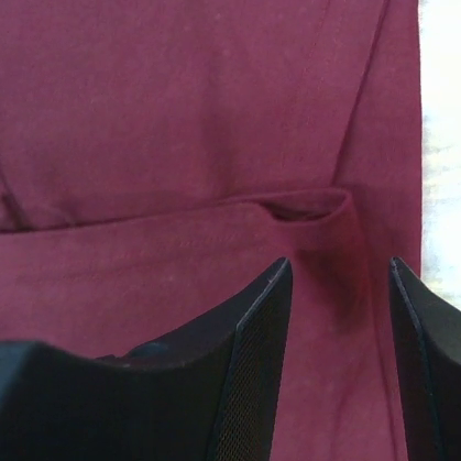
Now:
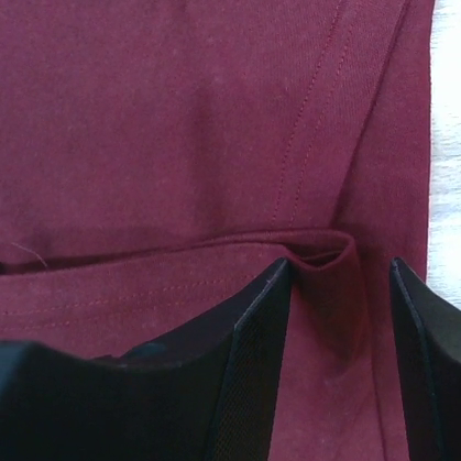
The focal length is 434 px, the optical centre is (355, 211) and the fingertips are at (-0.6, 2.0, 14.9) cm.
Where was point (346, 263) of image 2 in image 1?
[345, 217]
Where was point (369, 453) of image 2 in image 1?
[373, 402]
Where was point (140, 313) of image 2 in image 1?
[159, 267]
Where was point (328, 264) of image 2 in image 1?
[331, 218]
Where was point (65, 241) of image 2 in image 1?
[90, 205]
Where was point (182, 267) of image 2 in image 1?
[196, 224]
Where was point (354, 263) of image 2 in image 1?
[353, 217]
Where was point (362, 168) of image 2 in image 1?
[359, 129]
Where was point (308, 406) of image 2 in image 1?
[315, 355]
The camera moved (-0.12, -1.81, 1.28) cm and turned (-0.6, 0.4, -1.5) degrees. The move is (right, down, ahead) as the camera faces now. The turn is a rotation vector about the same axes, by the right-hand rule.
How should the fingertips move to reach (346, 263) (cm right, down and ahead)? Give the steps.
Match in image 1: (345, 217)
Lens distortion: small
Without the rotation = (345, 217) rotated by (0.6, -0.4, 1.5) degrees = (342, 212)
Disparity in y = 212 - 263 = -51 px
Pixels from centre = 212 - 211 = 1 px
Depth = (focal length × move down - pixels from centre × move ahead) / disparity = (434 × (-1.81) - 1 × 1.28) / (-51) = (-785.54 - 1.28) / (-51) = -786.82 / (-51) = 15.4 cm
Right of the camera = (x - centre x) × depth / focal length = (346 - 355) × 15.4 / 434 = -0.3 cm
Down from the camera = (y - centre y) × depth / focal length = (263 - 211) × 15.4 / 434 = 1.8 cm
From the fingertips = (right, down, depth) - fingertips = (-0.3, 1.8, 15.4) - (-0.6, 2.0, 14.9) = (0.3, -0.2, 0.5) cm
Between the fingers? yes
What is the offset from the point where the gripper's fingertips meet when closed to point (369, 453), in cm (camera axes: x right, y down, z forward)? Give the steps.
Match in image 1: (373, 402)
Lens distortion: small
Without the rotation = (373, 402) rotated by (0.6, -0.4, 1.5) degrees = (365, 397)
Disparity in y = 397 - 453 = -56 px
Pixels from centre = 397 - 211 = 186 px
Depth = (focal length × move down - pixels from centre × move ahead) / disparity = (434 × (-1.81) - 186 × 1.28) / (-56) = (-785.54 - 238.08) / (-56) = -1023.62 / (-56) = 18.3 cm
Right of the camera ≈ 0.6 cm
Down from the camera ≈ 10.4 cm
From the fingertips = (right, down, depth) - fingertips = (0.6, 10.4, 18.3) - (-0.6, 2.0, 14.9) = (1.2, 8.4, 3.4) cm
Between the fingers? no
